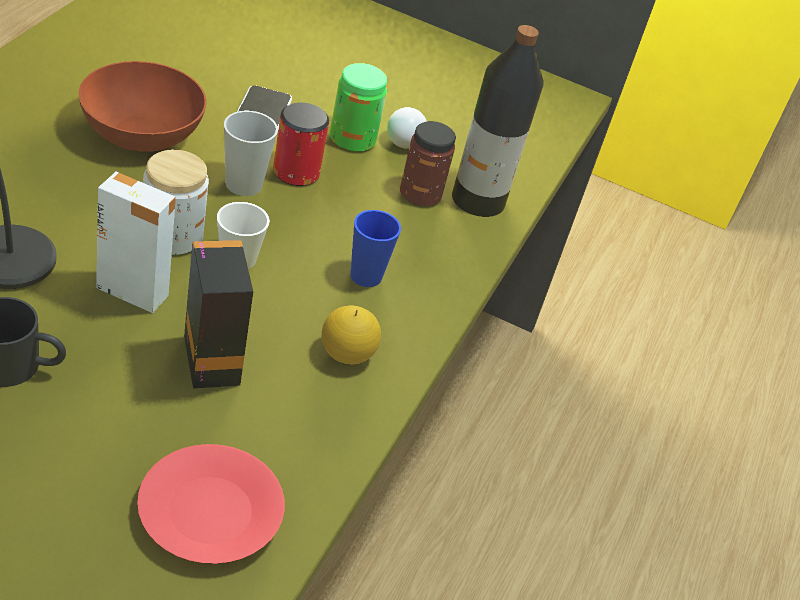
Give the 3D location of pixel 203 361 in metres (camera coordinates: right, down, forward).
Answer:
(-0.244, 0.076, 1.486)

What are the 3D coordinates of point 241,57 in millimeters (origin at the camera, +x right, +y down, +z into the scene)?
(-276, -422, 2080)

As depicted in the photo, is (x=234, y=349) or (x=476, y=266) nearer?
(x=234, y=349)

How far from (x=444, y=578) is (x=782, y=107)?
1.407m

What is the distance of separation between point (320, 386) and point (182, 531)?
0.291 meters

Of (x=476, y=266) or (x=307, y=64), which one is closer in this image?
(x=476, y=266)

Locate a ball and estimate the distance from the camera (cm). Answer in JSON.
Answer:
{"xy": [404, 126], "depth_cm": 192.8}

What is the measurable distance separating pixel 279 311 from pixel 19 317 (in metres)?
0.346

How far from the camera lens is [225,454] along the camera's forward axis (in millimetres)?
1431

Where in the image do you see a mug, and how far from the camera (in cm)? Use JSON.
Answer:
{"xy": [24, 350], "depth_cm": 143.9}

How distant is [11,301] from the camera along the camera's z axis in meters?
1.471

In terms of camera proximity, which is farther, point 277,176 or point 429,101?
point 429,101

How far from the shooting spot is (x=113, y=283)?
1593 mm

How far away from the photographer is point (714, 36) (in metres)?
2.750

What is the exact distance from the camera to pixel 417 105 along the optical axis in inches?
81.65

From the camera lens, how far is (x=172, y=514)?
4.498 feet

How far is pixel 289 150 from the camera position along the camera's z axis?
180.5cm

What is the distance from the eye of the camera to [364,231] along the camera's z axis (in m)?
1.703

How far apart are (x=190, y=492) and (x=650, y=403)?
1.378 m
